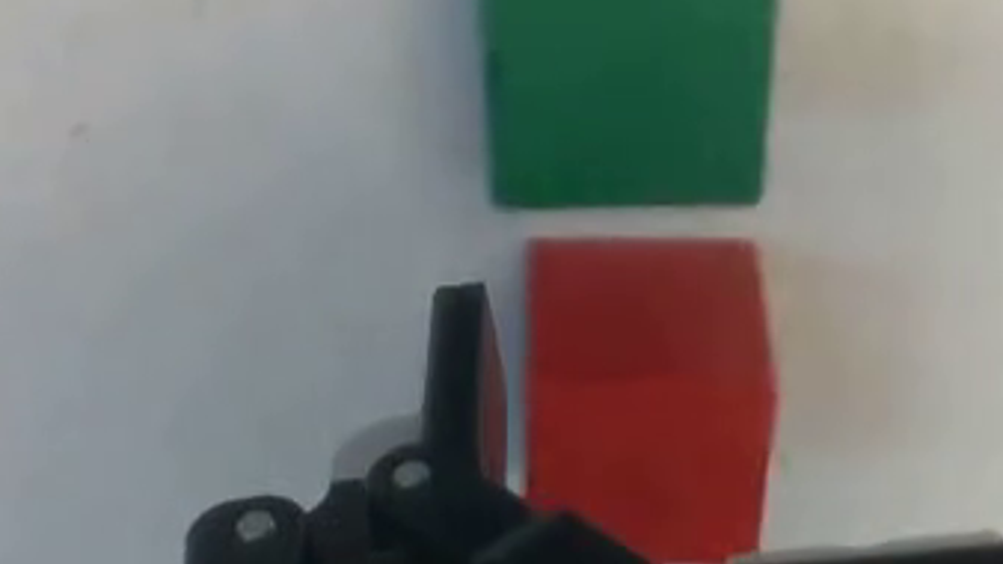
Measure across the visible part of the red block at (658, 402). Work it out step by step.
Physical size ≈ 4.8 cm
Endpoints: (526, 402), (775, 402)
Size in the image = 775 - 526 = 249 px
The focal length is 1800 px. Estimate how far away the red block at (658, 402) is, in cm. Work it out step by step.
Distance from the camera = focal length * physical size / size in the image = 1800 * 4.8 / 249 = 34.7 cm
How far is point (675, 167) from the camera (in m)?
0.31
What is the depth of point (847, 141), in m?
0.36
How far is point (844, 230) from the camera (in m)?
0.38
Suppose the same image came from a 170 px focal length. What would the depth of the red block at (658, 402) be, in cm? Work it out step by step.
Distance from the camera = focal length * physical size / size in the image = 170 * 4.8 / 249 = 3.3 cm
